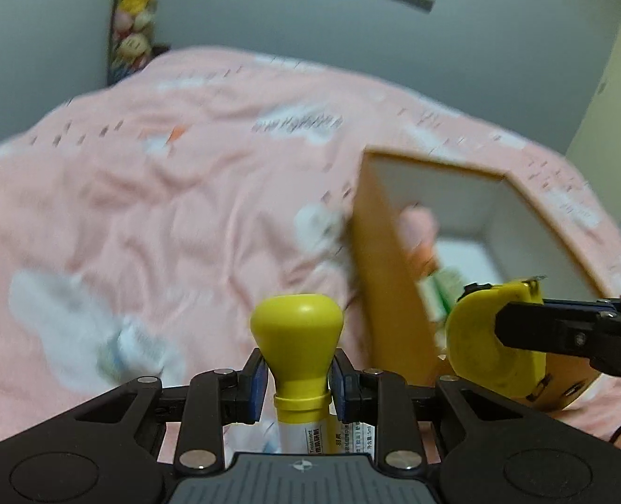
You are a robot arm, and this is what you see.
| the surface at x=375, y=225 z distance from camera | 334 mm |
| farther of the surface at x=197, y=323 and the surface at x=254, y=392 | the surface at x=197, y=323 |
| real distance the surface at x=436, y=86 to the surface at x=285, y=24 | 1002 mm |
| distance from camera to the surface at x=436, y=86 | 1959 mm |
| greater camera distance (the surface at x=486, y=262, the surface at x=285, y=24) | the surface at x=285, y=24 |
